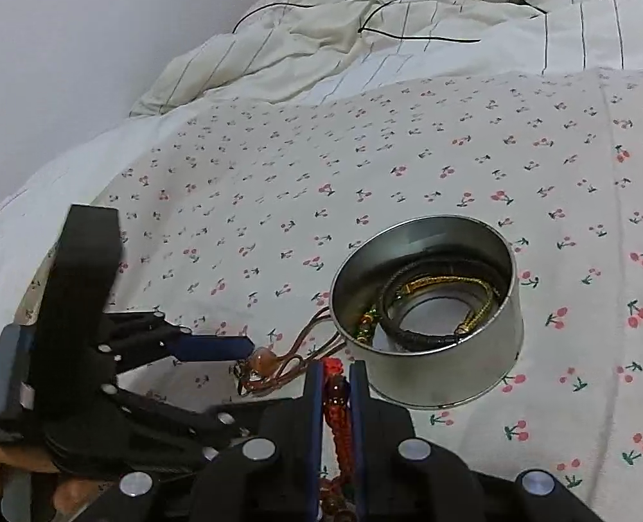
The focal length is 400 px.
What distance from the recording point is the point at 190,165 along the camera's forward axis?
52.5 cm

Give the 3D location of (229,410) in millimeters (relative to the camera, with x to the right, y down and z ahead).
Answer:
(-48, 76, 189)

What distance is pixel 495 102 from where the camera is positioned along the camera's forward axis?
0.366 m

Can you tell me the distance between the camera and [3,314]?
34.4cm

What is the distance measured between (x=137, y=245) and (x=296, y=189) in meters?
0.211

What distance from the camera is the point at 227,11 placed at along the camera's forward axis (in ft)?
2.775

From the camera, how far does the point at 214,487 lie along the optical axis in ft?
0.214

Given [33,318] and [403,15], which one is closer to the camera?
[33,318]

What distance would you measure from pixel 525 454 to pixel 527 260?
122 mm

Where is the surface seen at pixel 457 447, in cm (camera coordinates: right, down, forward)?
(6.2, 8.6, 16.0)

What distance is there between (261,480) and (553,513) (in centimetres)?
5.8

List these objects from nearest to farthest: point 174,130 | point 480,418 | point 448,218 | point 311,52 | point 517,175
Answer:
point 480,418 → point 448,218 → point 517,175 → point 174,130 → point 311,52

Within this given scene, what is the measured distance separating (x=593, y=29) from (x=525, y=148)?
297mm

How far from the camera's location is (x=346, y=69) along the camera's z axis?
695 millimetres

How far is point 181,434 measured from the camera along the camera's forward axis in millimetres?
164

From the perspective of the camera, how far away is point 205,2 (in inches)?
31.89

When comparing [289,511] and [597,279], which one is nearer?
[289,511]

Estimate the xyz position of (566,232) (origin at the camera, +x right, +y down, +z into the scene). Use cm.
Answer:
(15.4, -2.0, 21.5)

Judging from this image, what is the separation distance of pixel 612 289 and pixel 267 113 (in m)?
0.588

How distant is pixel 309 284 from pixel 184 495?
8.77 inches

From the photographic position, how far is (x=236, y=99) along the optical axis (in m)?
0.649

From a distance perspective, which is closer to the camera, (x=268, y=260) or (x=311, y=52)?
(x=268, y=260)

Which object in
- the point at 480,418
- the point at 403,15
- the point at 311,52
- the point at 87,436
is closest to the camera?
the point at 87,436
